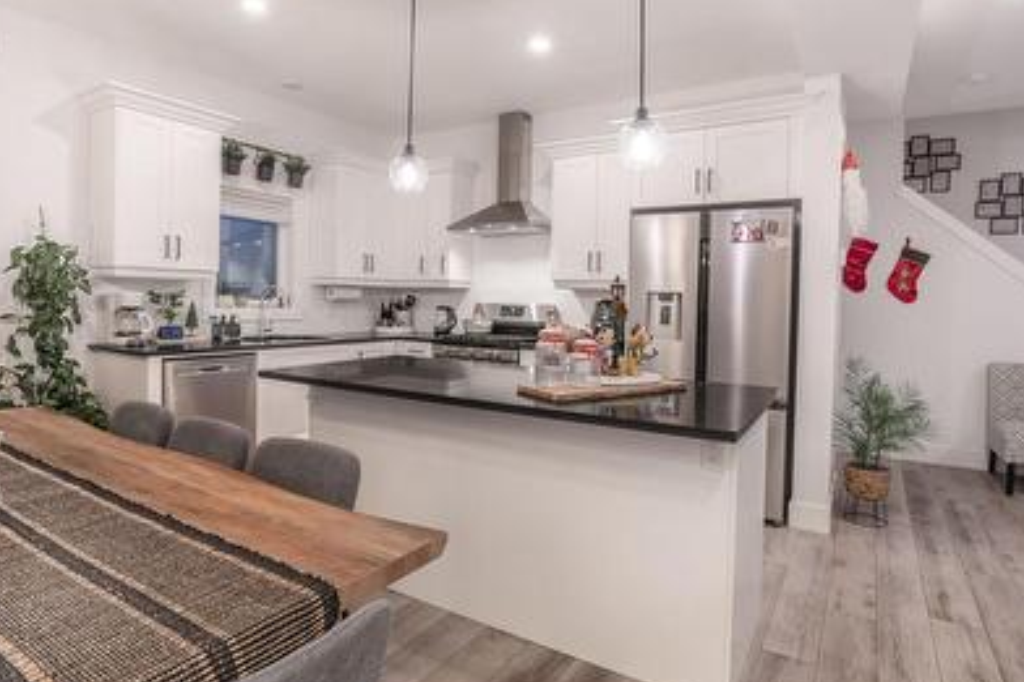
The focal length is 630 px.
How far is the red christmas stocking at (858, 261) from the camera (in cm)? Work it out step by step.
Opposite edges: (866, 237), (850, 291)
Real size ≈ 38.9 cm
Apparent size = √((866 - 850)² + (291 - 237)²) = 56 px
Distance = focal length × real size / apparent size = 630 × 38.9 / 56 = 437.6 cm
